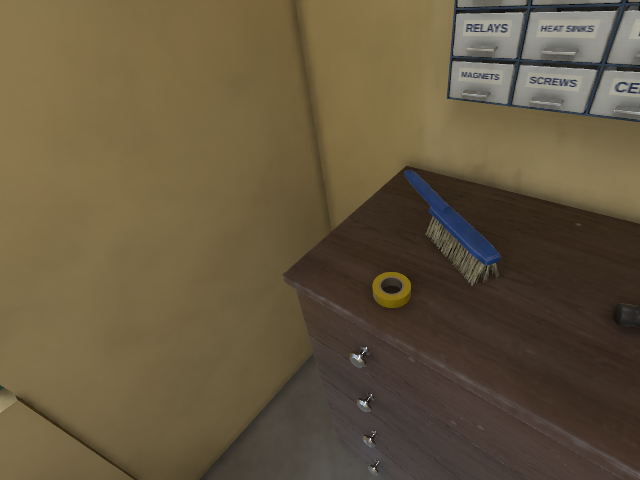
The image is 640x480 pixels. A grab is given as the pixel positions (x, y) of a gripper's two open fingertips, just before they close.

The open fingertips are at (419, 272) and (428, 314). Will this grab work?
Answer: No

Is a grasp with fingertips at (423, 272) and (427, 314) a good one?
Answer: No

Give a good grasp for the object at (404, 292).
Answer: [[366, 291], [417, 291]]

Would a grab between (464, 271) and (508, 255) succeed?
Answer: No

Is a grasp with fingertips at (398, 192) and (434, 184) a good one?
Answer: No

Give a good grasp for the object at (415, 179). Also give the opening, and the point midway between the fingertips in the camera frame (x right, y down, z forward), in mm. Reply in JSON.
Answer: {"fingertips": [[427, 231], [465, 217]], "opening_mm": 81, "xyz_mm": [231, -29, 655]}

